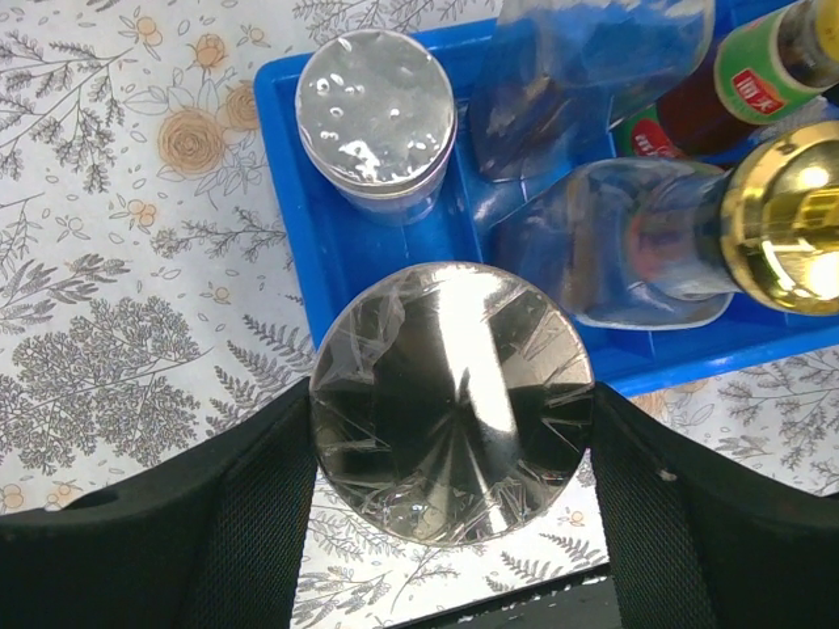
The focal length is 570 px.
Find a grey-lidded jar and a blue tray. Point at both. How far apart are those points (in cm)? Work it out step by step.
Grey-lidded jar: at (372, 97), depth ≈ 19.9 cm
Blue tray: at (350, 252), depth ≈ 34.8 cm
Difference in the image plane ≈ 5.3 cm
Depth difference = 34.8 − 19.9 = 14.9 cm
Straight-line distance = √(difference in the image plane² + depth difference²) = √(5.3² + 14.9²) = 15.8 cm
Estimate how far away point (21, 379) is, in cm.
34.0
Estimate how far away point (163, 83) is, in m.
0.336
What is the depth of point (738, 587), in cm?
6.8
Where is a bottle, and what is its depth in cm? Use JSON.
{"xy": [821, 39], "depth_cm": 18.4}
